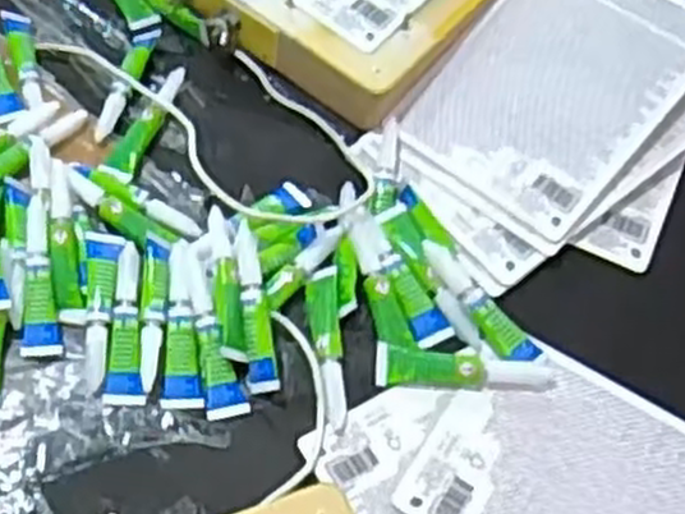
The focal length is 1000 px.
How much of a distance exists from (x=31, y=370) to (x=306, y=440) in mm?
138

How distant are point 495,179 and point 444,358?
11.0cm

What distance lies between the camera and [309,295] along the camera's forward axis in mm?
518

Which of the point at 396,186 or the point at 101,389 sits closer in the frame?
the point at 101,389

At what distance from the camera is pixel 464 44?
58.3 cm

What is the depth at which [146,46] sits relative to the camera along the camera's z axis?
0.580m

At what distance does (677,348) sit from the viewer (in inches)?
21.39

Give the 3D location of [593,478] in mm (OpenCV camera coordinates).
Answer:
(112, 101, 492)

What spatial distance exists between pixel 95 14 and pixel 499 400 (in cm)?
32.1

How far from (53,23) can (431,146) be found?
23.6 centimetres

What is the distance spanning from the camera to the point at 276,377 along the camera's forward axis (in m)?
0.490

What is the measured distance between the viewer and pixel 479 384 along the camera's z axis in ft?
1.663

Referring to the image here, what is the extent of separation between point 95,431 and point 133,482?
1.20 inches

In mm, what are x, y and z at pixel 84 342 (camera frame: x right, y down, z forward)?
(-128, 43, 488)

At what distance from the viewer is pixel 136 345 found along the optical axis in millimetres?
488

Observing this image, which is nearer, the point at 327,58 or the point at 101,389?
the point at 101,389

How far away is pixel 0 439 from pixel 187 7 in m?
0.276

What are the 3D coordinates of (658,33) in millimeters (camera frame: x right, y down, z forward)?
(173, -125, 594)

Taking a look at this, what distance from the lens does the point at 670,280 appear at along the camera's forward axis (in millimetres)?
559

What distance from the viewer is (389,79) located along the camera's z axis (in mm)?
555
